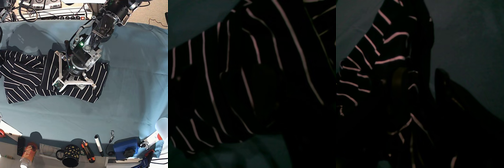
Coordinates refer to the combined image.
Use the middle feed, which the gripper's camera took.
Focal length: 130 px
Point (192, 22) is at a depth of 0.214 m.
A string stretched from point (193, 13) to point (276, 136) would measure 0.250 m.
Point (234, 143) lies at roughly 0.197 m from the camera.
